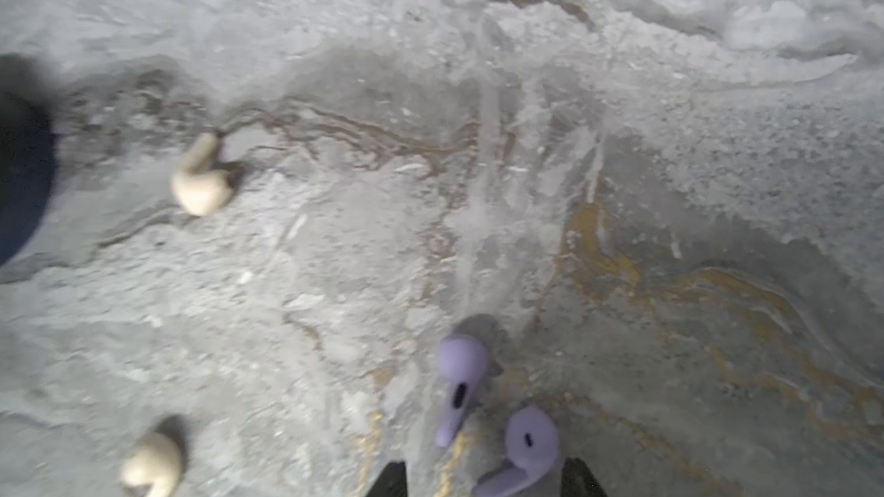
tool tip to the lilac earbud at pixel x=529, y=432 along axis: 2.0 cm
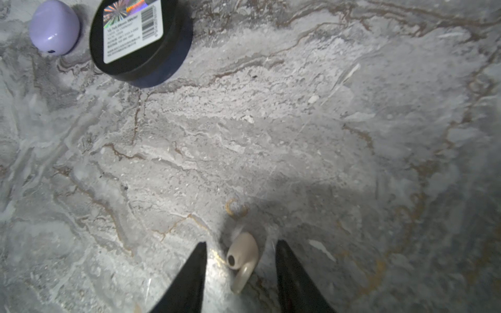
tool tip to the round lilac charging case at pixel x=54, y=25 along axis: 13.8 cm
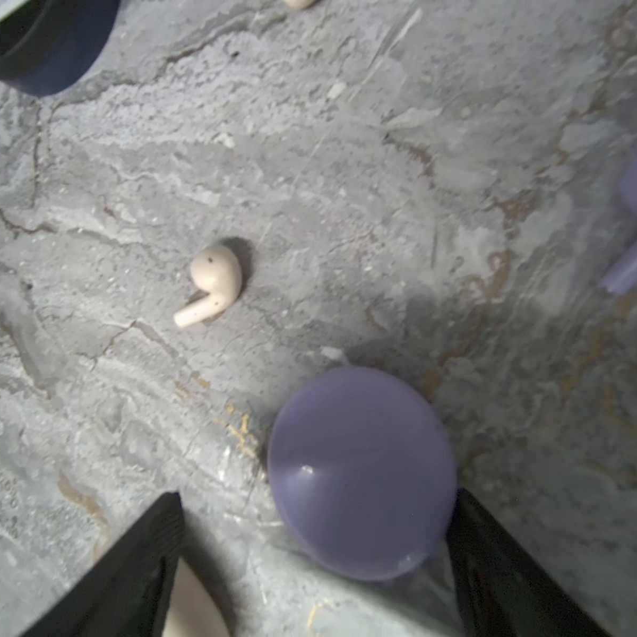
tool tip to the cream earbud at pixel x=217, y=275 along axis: 4.0 cm
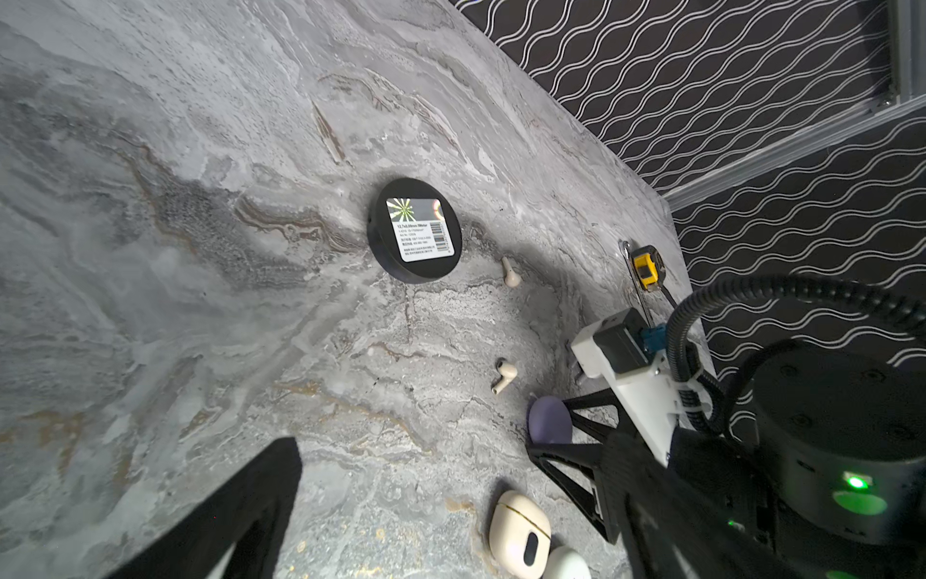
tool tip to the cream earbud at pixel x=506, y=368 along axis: 16.3 cm
